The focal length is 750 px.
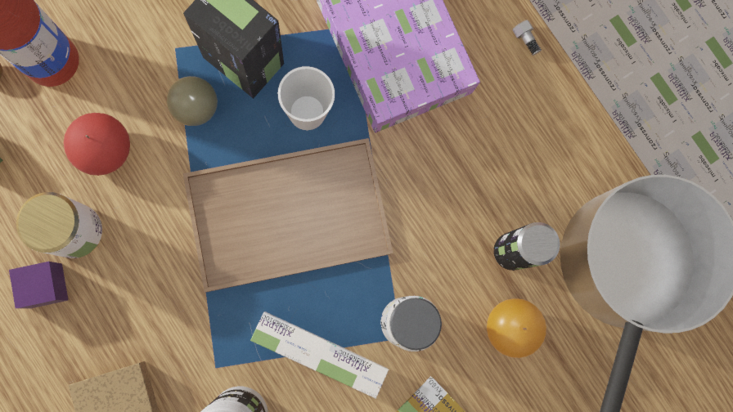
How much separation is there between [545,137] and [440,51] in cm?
19.9

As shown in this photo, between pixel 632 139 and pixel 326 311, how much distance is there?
40.63 inches

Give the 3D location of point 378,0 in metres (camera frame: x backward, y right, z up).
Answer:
(-1.029, 0.016, 0.281)

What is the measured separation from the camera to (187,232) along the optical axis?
1.03m

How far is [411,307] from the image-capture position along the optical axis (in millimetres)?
922

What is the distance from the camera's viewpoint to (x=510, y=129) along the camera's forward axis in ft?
3.53

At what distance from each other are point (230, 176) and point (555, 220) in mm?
459

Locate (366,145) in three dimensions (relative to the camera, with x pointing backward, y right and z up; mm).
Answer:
(-1047, -1, 83)

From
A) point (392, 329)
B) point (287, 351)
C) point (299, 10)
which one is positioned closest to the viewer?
point (392, 329)

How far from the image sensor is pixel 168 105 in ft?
3.29

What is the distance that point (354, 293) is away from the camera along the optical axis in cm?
103.0

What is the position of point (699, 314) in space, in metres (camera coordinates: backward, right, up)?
(-0.976, 0.430, -0.140)

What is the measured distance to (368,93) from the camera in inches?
39.79

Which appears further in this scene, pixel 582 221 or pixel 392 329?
pixel 582 221

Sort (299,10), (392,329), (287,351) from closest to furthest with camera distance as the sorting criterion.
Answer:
(392,329) < (287,351) < (299,10)

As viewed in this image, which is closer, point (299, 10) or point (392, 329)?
point (392, 329)

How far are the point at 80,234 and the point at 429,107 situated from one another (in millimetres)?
487

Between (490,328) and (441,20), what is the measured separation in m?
0.42

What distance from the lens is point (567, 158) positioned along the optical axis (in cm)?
107.6

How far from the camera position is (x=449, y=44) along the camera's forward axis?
1.03 metres

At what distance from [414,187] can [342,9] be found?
0.26m

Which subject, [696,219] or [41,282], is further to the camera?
[696,219]

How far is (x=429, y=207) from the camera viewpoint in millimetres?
1053
